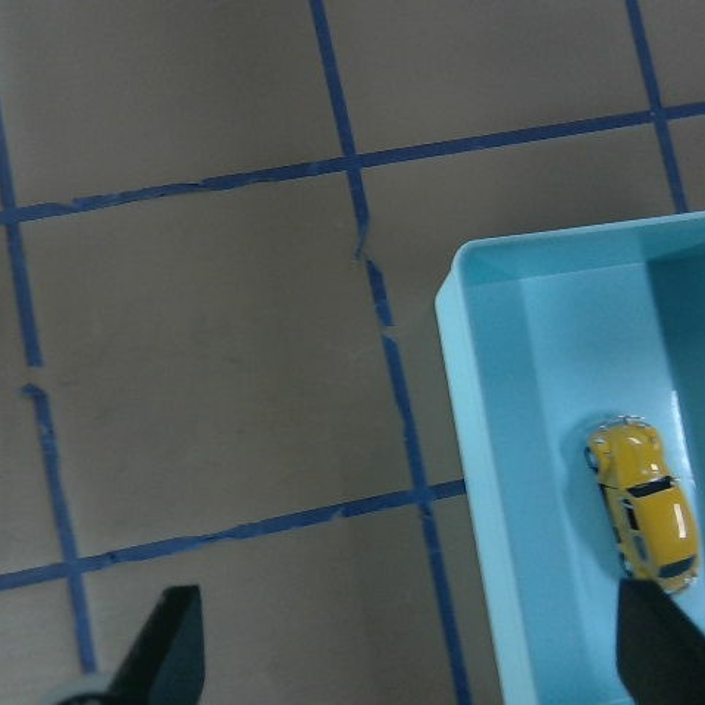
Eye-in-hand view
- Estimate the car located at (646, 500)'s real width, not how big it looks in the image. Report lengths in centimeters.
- Around 5.0 cm across.
